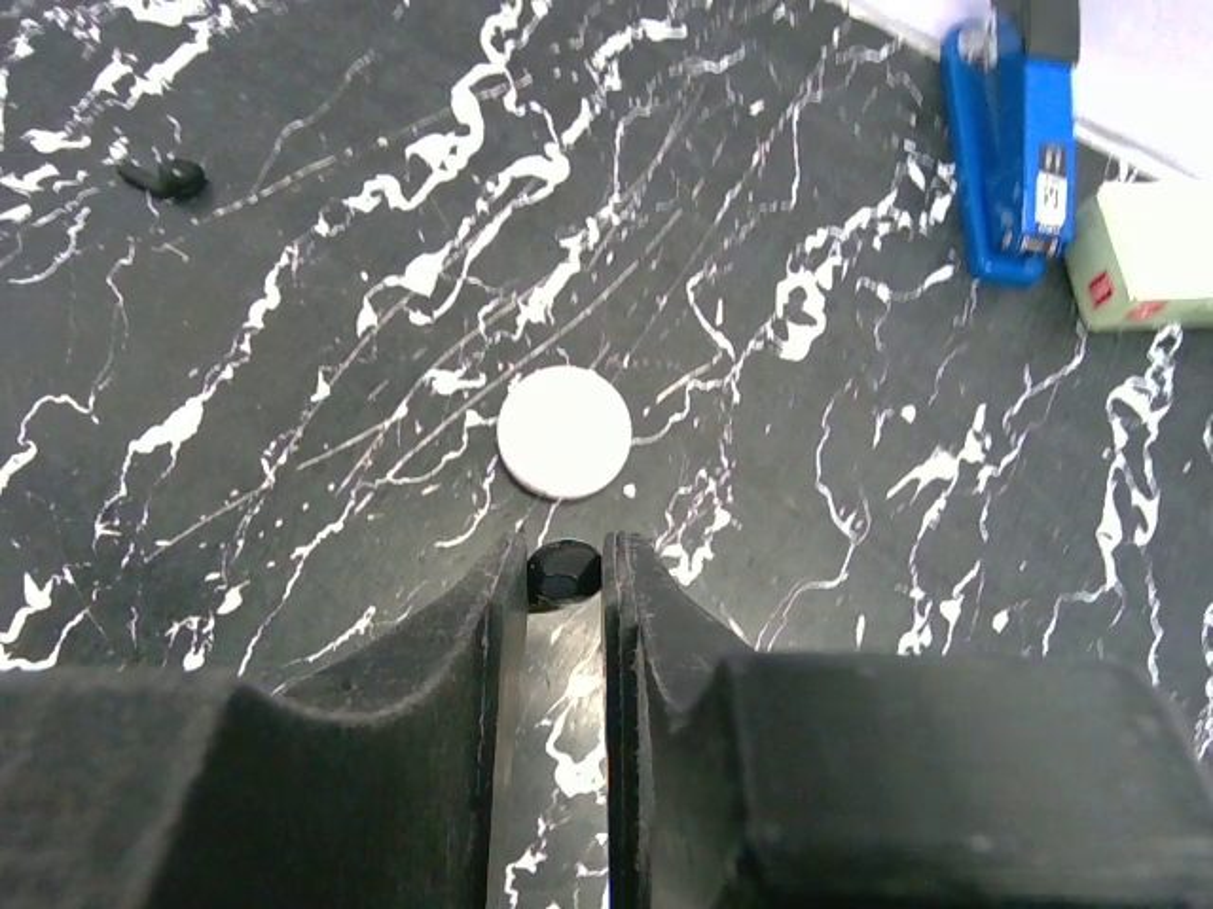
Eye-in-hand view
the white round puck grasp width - 0.049 metres
